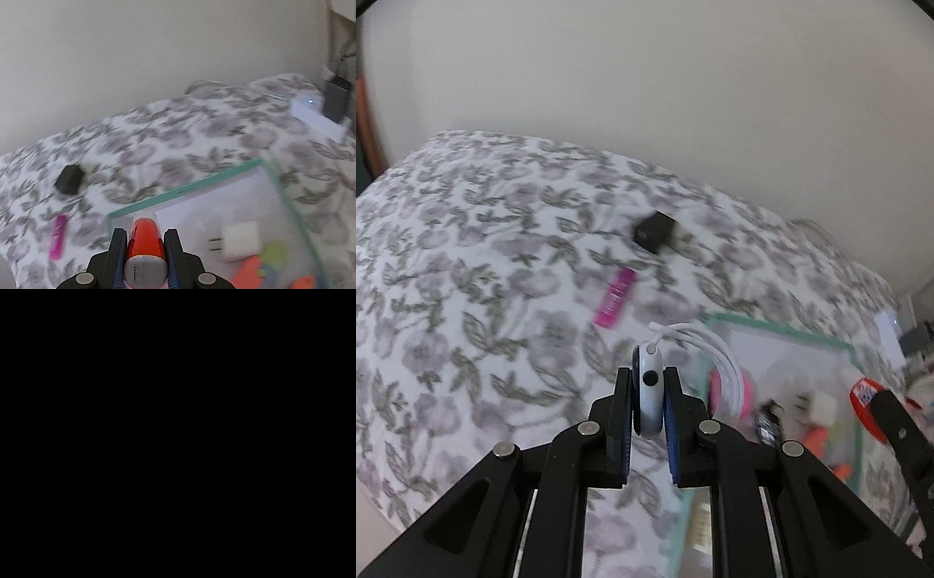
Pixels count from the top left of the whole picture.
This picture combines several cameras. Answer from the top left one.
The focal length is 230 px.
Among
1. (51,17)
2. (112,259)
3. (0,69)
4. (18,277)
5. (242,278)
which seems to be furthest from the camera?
(0,69)

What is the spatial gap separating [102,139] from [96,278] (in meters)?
0.44

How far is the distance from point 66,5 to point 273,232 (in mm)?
562

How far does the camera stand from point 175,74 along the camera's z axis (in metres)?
0.53

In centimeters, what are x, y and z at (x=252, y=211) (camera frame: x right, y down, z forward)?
(10.3, 8.6, 28.9)

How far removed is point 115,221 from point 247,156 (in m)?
0.23

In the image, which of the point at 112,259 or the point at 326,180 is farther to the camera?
the point at 326,180

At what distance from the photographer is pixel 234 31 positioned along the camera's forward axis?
469 mm

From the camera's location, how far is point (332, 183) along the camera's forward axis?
0.944ft

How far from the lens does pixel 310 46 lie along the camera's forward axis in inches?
19.21

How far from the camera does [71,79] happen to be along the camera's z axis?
506mm

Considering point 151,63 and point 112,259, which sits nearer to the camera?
point 112,259

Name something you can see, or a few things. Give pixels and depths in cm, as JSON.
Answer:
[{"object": "red tube", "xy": [145, 241], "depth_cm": 9.8}]

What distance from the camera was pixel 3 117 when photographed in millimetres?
540

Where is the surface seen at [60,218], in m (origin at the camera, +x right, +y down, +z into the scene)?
(-0.203, 0.126, 0.344)

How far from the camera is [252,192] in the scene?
0.31 m

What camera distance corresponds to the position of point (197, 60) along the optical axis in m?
0.51

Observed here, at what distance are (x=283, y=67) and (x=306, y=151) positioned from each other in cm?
28.6
